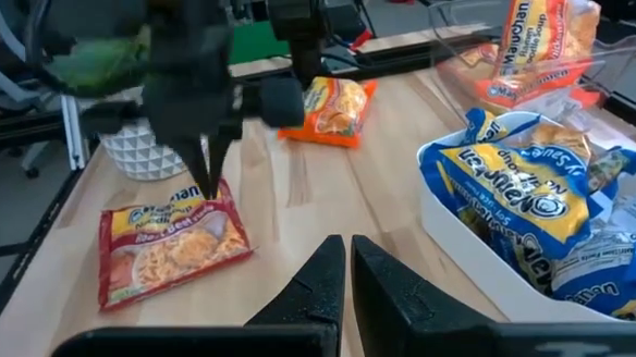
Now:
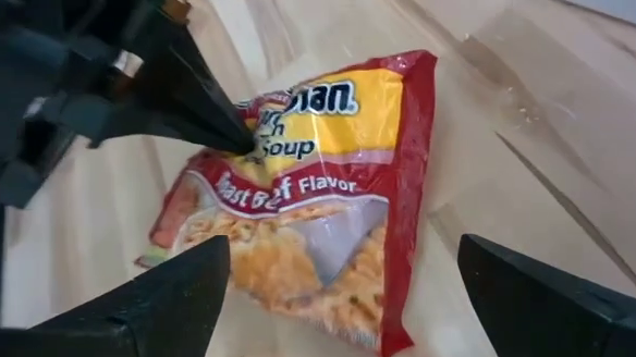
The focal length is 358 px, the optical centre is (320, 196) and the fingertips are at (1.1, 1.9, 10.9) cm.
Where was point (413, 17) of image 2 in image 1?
[367, 212]
